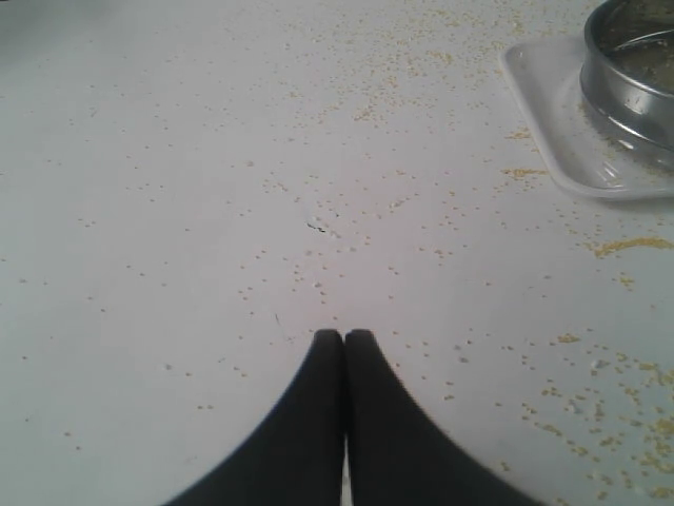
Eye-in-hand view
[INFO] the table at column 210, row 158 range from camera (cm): 38.8
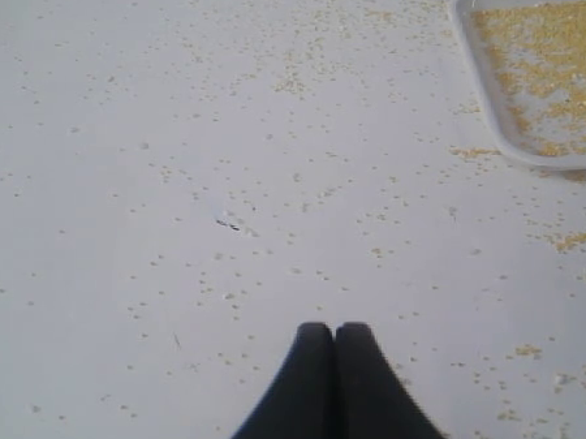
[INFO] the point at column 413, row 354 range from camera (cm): 26.6
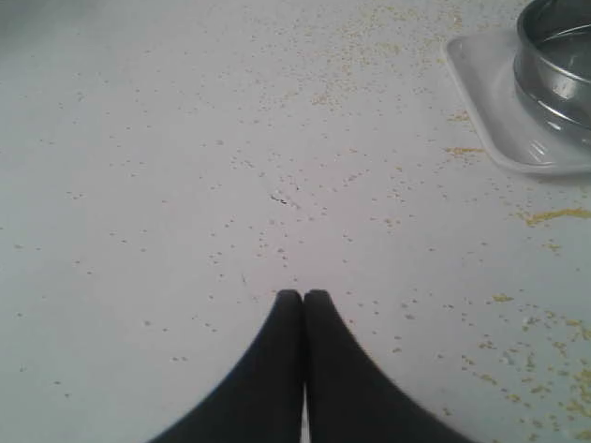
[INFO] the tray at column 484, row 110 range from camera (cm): 36.5
